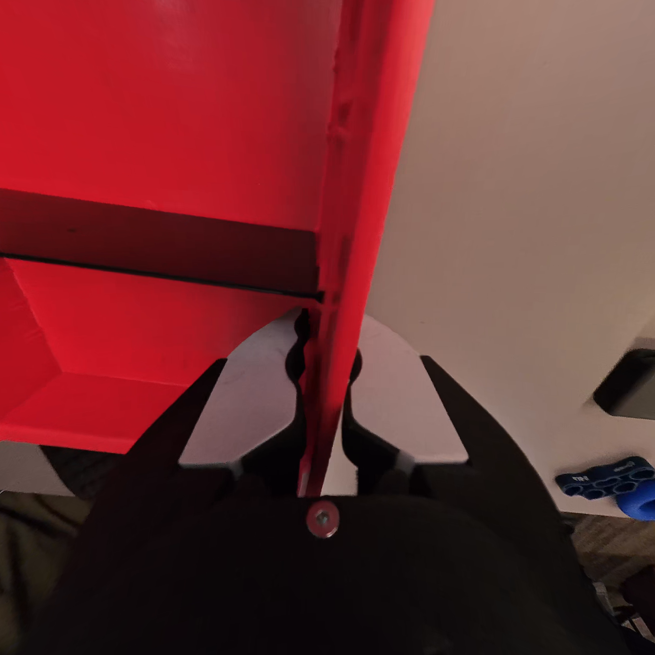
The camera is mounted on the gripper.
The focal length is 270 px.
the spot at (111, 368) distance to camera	21 cm
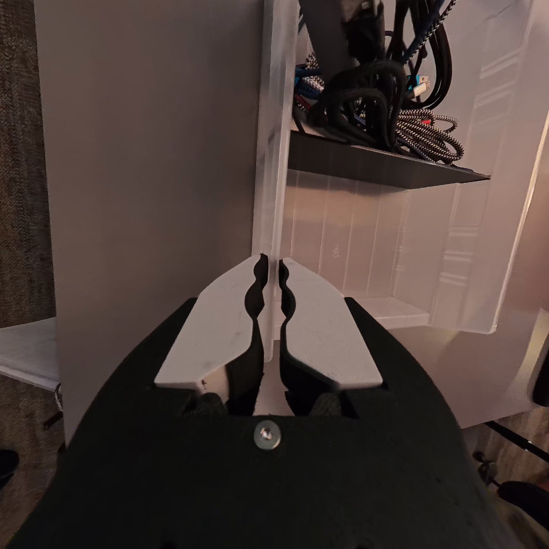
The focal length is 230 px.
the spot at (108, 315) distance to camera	19 cm
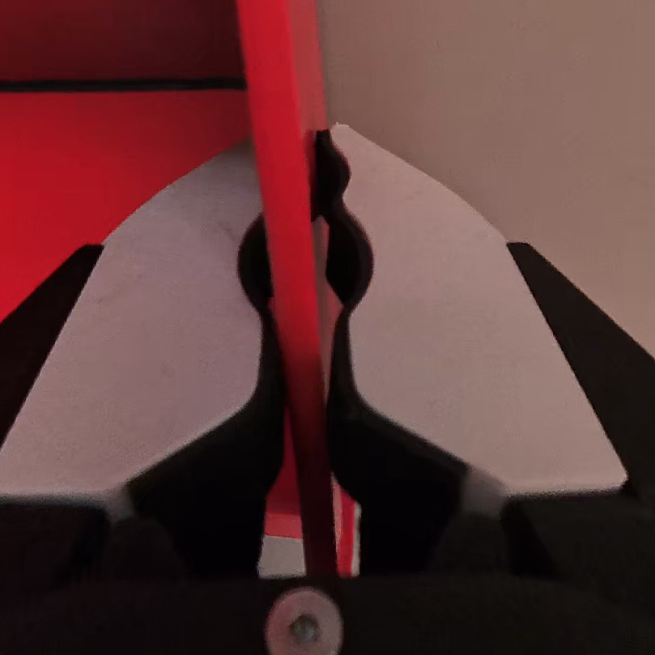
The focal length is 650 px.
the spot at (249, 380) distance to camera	8 cm
